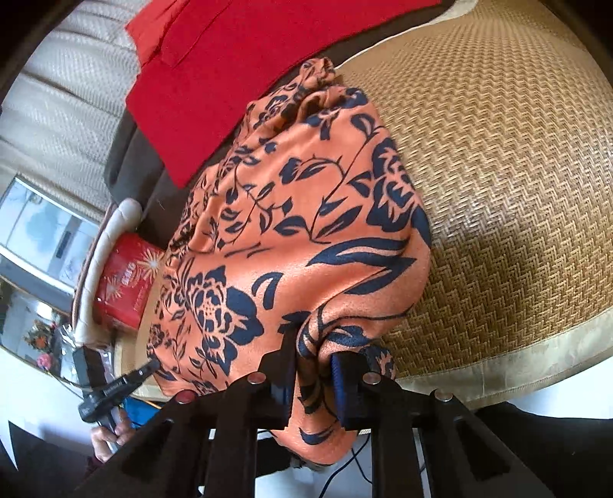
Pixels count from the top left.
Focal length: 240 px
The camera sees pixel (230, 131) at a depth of 464 millimetres.
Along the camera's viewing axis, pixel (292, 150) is 182 millimetres out.
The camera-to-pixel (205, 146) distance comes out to 497 millimetres.
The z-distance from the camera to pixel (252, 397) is 66 millimetres.
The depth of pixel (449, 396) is 61 millimetres.
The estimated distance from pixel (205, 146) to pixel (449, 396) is 638 millimetres.
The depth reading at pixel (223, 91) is 400 millimetres.
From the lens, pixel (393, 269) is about 100 millimetres away.
